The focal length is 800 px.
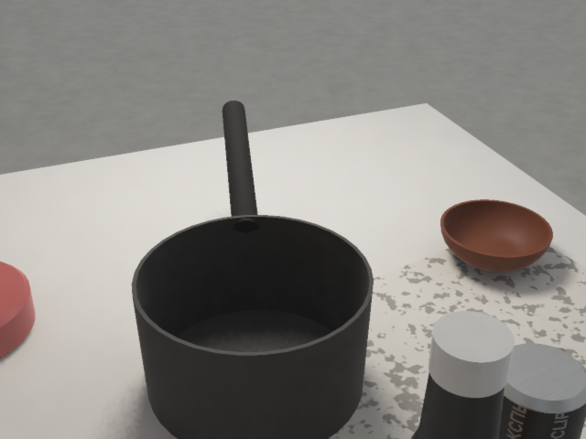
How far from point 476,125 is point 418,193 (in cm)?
212.0

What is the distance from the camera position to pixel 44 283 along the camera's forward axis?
2.364 feet

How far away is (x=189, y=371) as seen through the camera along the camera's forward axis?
1.683ft

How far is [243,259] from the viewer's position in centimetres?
65.4

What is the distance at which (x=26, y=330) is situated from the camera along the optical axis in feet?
2.12

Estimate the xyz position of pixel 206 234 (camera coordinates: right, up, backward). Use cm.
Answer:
(-6.8, -1.2, -63.1)

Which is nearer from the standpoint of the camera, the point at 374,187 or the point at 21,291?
the point at 21,291

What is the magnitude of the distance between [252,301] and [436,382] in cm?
38.6

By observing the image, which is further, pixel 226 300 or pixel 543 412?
pixel 226 300

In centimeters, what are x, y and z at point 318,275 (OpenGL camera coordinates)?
(2.0, -4.5, -64.3)

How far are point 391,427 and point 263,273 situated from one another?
168 millimetres

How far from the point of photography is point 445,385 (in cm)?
29.6

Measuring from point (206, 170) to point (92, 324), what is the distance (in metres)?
0.29

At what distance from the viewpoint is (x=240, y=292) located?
66.9 centimetres

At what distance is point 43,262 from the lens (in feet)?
2.46

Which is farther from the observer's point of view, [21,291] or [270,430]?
[21,291]

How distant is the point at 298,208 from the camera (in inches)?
32.96
